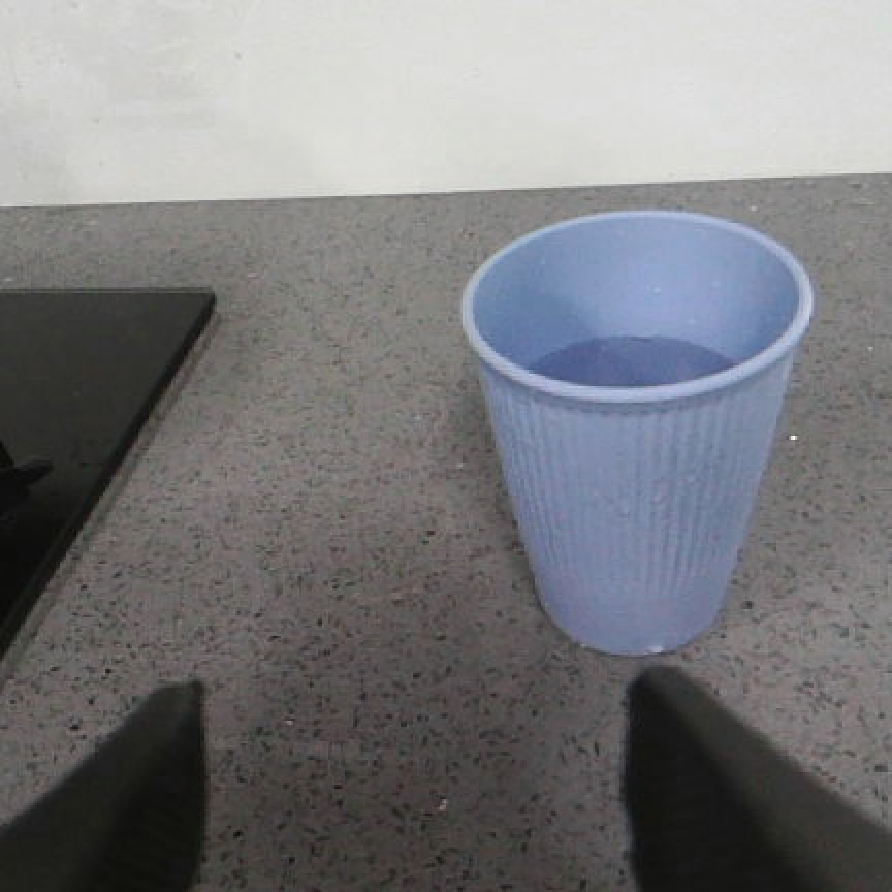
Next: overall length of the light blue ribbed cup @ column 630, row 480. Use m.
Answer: 0.116 m.
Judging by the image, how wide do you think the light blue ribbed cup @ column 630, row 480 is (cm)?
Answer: 7.4 cm.
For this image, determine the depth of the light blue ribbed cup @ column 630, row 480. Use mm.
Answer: 235 mm.
